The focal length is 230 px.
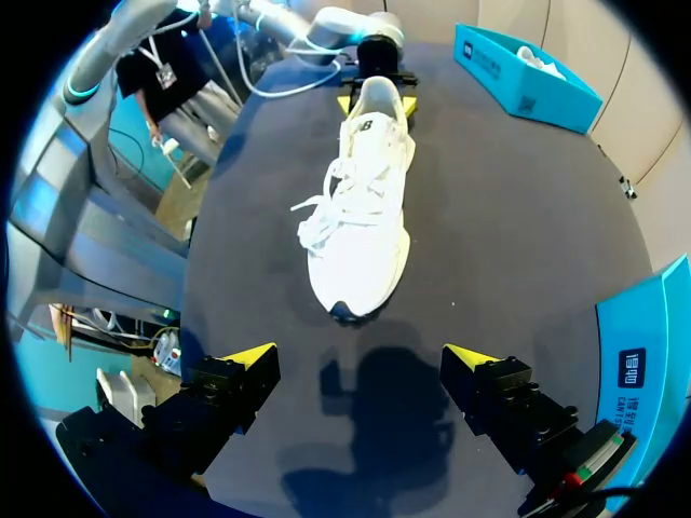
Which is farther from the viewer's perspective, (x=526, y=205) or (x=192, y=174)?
(x=192, y=174)

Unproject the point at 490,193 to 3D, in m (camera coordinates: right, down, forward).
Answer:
(0.185, -0.102, 0.274)

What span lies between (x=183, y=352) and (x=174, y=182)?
235.8 cm

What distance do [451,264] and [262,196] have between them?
11.45 inches

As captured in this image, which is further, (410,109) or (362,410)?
(410,109)

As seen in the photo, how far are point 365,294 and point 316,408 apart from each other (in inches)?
5.77

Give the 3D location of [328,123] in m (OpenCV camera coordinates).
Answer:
(-0.060, -0.267, 0.364)

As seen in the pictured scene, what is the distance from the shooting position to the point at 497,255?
24.6 cm

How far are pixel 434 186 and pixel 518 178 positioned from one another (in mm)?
152

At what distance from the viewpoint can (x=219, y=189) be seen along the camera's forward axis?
0.351 metres

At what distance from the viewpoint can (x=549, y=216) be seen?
0.251 meters

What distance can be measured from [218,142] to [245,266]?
125.8 cm

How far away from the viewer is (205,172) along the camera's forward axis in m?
1.562

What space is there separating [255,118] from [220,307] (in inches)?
17.54

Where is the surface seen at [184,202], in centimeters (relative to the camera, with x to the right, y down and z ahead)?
(-154.4, -55.5, 148.9)

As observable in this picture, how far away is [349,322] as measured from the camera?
246mm

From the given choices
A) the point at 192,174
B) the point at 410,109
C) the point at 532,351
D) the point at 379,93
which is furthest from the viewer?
the point at 192,174

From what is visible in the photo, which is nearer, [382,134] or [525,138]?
[382,134]

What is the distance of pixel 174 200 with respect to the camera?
60.53 inches

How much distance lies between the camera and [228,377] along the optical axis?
0.211 ft

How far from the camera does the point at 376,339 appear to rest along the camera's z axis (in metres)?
0.236

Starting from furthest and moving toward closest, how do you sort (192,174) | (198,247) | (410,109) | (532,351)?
(192,174) > (198,247) > (410,109) > (532,351)

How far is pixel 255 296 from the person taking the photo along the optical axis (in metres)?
0.271
